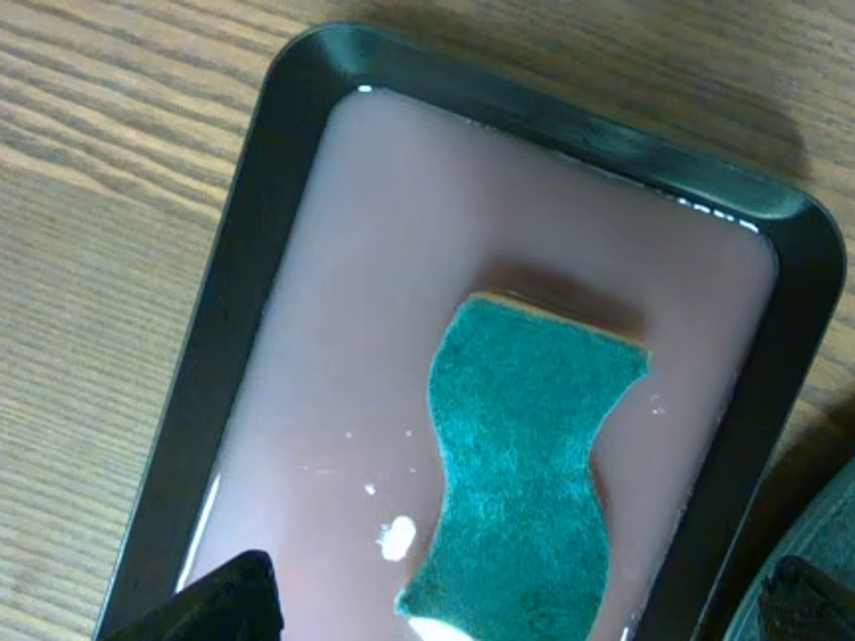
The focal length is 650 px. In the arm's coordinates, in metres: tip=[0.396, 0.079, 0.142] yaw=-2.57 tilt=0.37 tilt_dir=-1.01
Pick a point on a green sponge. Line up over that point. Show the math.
Green sponge: pixel (531, 377)
Spot straight below the gripper: (517, 431)
Gap right in the image: about 0.005 m
Gap up in the image: about 0.018 m
Image right, in the arm's axes = (cos(yaw), sin(yaw)) = (cos(-2.57), sin(-2.57)) = (-0.841, -0.541)
Image up, in the arm's axes = (-sin(yaw), cos(yaw)) = (0.541, -0.841)
Move = gap right * image right + gap up * image up = 0.005 * (-0.841, -0.541) + 0.018 * (0.541, -0.841) = (0.006, -0.018) m
Goal = tip + move = (0.396, 0.079) + (0.006, -0.018) = (0.402, 0.061) m
Length of the move = sqrt(0.006^2 + (-0.018)^2) = 0.019 m
Lined up to begin with (within 0.02 m)? 0.019 < 0.02, so yes
